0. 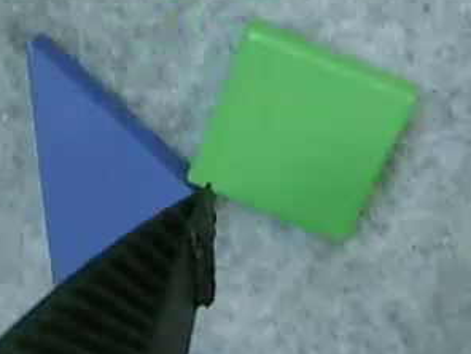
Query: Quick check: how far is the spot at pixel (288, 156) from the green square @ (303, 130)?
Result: 7 millimeters
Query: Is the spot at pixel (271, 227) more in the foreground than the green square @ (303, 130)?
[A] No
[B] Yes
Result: A
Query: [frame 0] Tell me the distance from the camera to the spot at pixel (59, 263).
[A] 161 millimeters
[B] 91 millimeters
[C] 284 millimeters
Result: A
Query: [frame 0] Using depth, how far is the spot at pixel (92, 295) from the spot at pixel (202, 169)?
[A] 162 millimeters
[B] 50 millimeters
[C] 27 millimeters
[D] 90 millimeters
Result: B
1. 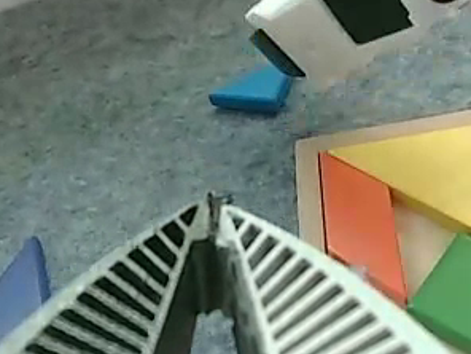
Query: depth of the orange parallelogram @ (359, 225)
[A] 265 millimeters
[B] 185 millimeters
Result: A
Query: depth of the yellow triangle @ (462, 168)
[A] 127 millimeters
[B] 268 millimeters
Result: B
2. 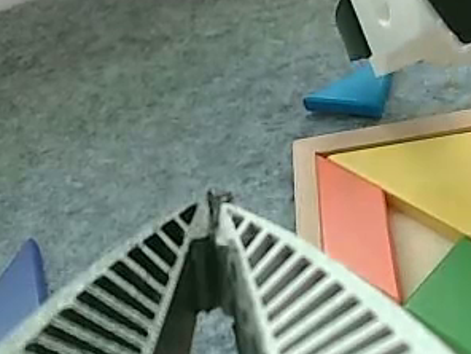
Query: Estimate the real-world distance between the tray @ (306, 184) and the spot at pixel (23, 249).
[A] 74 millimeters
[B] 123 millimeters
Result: B
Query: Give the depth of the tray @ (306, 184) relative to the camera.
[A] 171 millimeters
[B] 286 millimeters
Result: B
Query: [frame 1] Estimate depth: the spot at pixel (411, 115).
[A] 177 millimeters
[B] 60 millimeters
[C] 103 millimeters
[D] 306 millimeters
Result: D
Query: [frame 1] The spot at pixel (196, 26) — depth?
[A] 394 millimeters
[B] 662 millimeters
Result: A
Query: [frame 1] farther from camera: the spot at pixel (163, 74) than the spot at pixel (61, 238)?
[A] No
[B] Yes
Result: B
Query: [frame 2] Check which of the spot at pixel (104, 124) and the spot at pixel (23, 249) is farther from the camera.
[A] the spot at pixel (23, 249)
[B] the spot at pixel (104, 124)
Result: B
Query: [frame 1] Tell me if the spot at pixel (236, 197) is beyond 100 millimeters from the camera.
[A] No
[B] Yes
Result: B
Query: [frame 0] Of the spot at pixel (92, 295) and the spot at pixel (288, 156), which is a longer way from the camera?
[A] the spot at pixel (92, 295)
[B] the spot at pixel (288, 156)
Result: B
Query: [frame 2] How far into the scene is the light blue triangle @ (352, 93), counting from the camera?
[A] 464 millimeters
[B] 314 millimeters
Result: B
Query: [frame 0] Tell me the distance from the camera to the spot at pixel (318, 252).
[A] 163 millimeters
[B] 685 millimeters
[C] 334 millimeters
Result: A
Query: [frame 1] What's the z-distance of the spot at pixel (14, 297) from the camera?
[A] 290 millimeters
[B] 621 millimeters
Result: A
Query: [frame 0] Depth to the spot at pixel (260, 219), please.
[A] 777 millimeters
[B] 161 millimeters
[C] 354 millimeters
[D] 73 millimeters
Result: B
